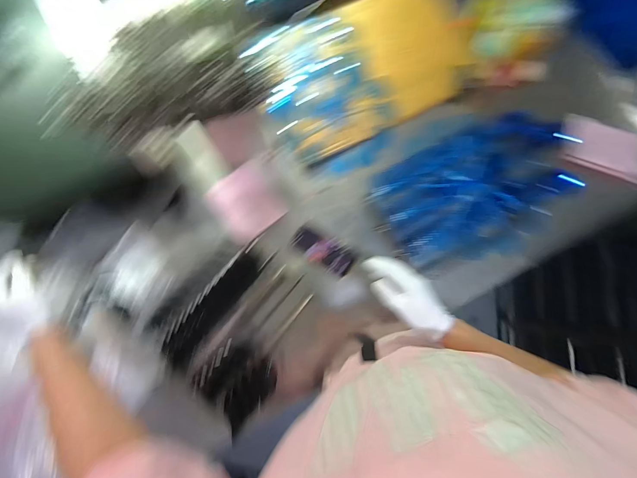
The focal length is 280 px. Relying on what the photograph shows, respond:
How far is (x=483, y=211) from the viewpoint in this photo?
584mm

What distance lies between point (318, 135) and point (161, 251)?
47.9cm

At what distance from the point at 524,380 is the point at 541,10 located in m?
0.783

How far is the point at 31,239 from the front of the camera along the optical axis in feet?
2.102

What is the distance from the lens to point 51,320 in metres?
0.401

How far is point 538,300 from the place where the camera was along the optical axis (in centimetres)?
117.7

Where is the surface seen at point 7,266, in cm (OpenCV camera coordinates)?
(-47.6, 4.2, 42.7)

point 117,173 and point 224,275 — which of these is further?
point 117,173

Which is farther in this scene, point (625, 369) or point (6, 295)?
point (625, 369)

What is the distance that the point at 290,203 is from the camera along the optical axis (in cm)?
69.7

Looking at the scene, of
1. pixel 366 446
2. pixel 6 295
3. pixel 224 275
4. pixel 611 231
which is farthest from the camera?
pixel 611 231

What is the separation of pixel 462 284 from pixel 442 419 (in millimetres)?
390

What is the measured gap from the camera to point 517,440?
0.766 feet

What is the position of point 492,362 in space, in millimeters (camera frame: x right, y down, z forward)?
(207, 147, 333)

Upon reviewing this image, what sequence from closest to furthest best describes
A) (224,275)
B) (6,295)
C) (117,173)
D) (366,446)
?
(366,446), (6,295), (224,275), (117,173)

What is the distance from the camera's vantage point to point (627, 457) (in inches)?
7.88

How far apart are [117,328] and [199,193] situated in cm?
36.7

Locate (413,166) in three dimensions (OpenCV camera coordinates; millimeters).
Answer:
(213, -163, 628)

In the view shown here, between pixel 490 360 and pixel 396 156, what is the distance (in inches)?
18.29

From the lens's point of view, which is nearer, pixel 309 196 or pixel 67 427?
pixel 67 427

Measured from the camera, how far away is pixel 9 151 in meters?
0.740

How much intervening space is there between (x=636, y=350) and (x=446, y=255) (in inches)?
32.83

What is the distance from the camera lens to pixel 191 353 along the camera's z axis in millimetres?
578
